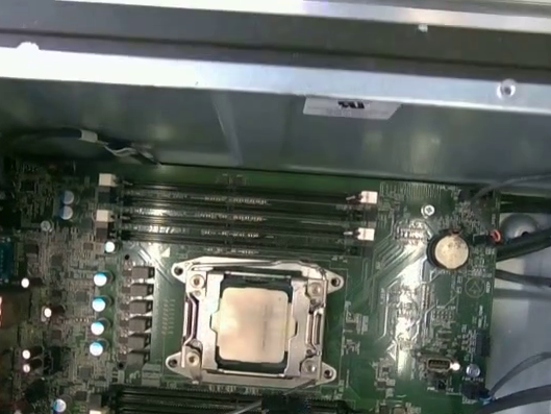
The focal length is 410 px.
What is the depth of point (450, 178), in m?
0.239
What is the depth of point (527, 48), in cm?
9.7
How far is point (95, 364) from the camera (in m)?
0.253
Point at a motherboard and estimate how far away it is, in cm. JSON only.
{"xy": [189, 292], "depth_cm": 24.7}
